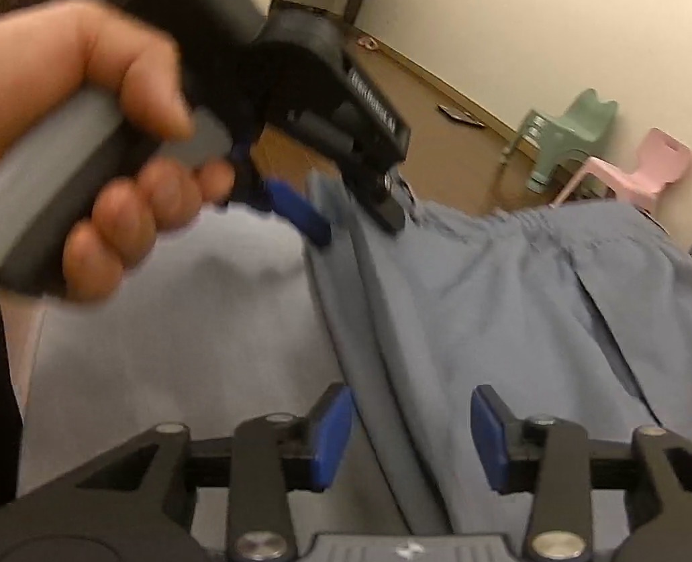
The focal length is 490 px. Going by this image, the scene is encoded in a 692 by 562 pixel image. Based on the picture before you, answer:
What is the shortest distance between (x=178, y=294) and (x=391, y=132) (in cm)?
12.7

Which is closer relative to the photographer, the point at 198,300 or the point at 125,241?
the point at 125,241

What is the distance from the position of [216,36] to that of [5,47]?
77mm

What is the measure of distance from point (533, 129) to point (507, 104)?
642 mm

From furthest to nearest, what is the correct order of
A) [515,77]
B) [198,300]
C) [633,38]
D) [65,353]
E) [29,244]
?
[515,77]
[633,38]
[198,300]
[65,353]
[29,244]

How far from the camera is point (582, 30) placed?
220.6 cm

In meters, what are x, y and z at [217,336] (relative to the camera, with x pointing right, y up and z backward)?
(-0.060, -0.025, -0.229)

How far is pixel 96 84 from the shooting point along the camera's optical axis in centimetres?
13.6

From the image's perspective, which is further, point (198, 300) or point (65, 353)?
point (198, 300)

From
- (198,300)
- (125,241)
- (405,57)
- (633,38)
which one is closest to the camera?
(125,241)

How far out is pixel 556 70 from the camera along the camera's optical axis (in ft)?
7.848

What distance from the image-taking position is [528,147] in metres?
2.443

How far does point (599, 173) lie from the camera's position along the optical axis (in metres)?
1.852

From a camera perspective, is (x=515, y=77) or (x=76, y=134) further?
(x=515, y=77)

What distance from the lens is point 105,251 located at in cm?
13.8

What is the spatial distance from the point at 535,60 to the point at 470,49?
0.595 meters

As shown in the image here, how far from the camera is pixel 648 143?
74.50 inches

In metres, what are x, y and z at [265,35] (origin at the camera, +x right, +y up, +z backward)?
(-0.032, 0.089, -0.169)

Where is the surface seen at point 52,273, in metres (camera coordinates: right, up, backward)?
(-0.084, 0.002, -0.127)

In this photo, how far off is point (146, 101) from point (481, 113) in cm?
310.6

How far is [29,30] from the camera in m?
0.112

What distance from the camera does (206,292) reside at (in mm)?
249

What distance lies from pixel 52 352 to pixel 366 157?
163 millimetres
